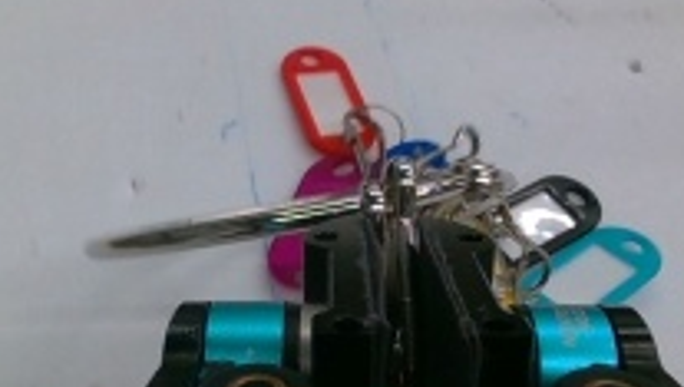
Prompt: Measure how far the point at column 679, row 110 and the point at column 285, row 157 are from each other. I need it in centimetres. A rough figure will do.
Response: about 14 centimetres

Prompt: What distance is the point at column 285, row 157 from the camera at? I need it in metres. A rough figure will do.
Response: about 0.21 metres

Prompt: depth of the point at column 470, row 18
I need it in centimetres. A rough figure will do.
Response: about 27 centimetres

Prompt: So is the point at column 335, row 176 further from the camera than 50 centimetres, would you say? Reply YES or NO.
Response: NO

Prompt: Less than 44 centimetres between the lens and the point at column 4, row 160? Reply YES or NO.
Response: YES

